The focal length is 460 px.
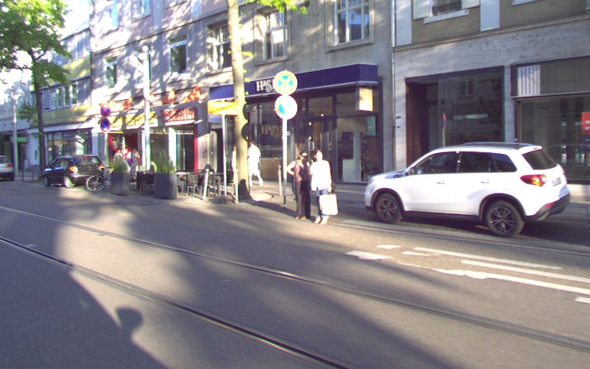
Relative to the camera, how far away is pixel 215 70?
22452mm

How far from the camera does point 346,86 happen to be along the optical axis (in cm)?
1534

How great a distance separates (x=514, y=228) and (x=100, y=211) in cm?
1030

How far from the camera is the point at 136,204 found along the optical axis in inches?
583

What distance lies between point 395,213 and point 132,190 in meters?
13.9

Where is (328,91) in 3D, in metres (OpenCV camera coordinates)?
(1.25, -3.36, 17.00)

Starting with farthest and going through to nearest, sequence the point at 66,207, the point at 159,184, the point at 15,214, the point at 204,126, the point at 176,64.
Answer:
1. the point at 176,64
2. the point at 204,126
3. the point at 159,184
4. the point at 66,207
5. the point at 15,214

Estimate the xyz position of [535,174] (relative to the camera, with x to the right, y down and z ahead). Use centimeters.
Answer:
(411, -16, 762)

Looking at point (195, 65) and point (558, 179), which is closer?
point (558, 179)

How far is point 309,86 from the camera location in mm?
16184

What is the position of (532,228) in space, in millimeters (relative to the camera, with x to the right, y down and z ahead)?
(4402, 792, 8359)

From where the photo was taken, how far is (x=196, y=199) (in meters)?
15.3

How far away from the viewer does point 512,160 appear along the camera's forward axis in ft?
25.6

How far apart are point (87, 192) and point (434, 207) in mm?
16259

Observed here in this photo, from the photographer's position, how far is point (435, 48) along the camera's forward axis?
534 inches

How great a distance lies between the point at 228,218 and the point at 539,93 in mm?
8425

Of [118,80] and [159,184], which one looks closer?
[159,184]

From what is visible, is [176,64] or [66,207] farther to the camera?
[176,64]

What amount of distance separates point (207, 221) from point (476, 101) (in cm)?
1263

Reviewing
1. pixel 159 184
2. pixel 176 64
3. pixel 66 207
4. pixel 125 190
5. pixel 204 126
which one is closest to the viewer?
pixel 66 207

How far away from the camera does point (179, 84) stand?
2403 cm

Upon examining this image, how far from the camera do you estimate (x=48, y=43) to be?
2682cm

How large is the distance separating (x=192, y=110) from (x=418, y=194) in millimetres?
16253
